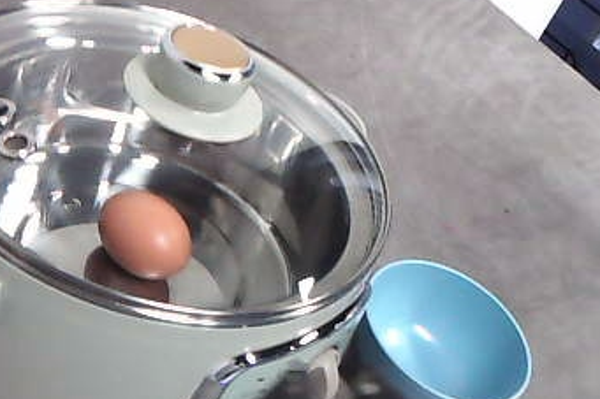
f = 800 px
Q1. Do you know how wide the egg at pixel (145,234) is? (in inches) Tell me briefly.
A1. To fit around the egg at pixel (145,234), the fingers should spread 2.1 inches.

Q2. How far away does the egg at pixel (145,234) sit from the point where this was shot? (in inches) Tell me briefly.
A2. Relative to the camera, the egg at pixel (145,234) sits at a depth of 16.9 inches.

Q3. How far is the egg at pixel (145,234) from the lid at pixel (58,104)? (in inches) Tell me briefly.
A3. distance from the egg at pixel (145,234) to the lid at pixel (58,104) is roughly 3.2 inches

